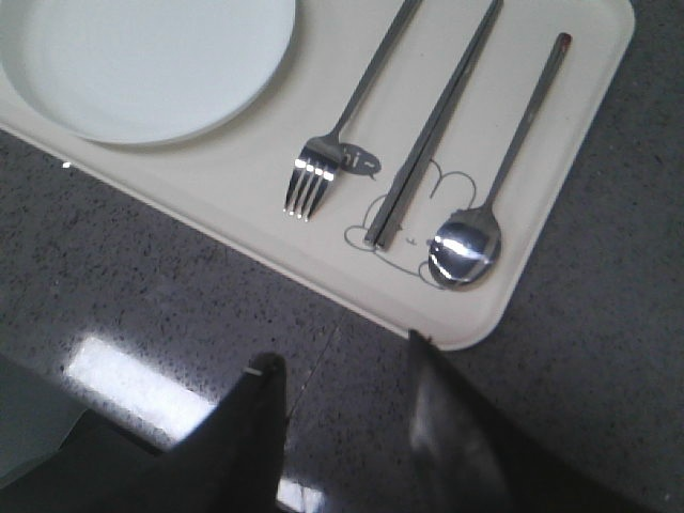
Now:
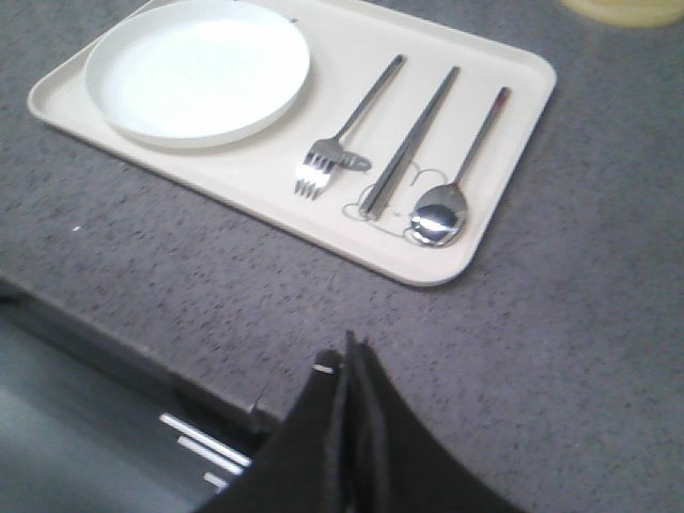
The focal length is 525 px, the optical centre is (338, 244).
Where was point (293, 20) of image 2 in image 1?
out of view
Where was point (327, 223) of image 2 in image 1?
[326, 254]
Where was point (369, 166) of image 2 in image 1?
[377, 167]
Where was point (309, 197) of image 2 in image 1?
[302, 215]
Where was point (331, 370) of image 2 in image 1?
on the gripper
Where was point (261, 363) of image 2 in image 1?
hidden
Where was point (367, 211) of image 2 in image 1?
[374, 240]
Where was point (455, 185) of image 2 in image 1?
[488, 205]
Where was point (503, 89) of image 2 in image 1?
[561, 36]
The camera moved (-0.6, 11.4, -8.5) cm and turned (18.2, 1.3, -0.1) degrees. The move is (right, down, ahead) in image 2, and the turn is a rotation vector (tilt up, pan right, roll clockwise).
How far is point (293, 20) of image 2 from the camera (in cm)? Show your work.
Same point in image 1: out of view, so can't triangulate
Depth ≈ 51.2 cm
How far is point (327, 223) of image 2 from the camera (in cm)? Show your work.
Same point in image 1: (326, 254)
Lens distortion: small
With the camera's turn undone = (326, 254) rotated by (-18.2, -1.3, 0.1) degrees = (313, 428)
Disparity in y = 428 - 223 = 205 px
Pixels from centre = 428 - 244 = 184 px
Depth = (focal length * move down - pixels from centre * move ahead) / disparity = (525 * 11.4 - 184 * (-8.5)) / 205 = (5985 - (-1564)) / 205 = 7549 / 205 = 36.8 cm
